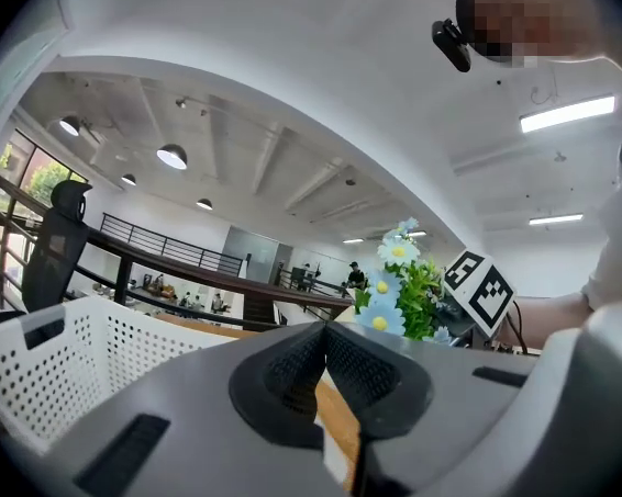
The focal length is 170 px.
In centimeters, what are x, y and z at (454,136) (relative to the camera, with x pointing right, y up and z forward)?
(222.0, 176.0, 173.7)

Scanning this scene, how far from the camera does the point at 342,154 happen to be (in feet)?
4.17

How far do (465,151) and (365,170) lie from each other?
90.81 inches

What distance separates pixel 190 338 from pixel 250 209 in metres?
6.41

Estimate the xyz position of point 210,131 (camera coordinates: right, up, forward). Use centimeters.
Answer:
(-234.0, 264.8, 299.9)

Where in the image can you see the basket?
(73, 358)

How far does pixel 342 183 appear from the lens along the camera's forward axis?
4045mm

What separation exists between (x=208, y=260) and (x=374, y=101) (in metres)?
6.53

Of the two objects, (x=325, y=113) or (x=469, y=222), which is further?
(x=469, y=222)

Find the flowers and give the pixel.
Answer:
(403, 292)

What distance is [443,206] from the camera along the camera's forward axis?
1.88m

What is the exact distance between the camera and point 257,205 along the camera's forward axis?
6.16m

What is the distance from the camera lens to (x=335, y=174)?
375.0 centimetres

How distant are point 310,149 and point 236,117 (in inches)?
67.72

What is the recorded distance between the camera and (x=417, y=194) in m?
1.52

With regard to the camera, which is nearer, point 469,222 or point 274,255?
point 469,222

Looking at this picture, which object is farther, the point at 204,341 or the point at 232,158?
the point at 232,158

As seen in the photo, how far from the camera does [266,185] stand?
5.41 m

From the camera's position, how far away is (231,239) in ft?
19.58
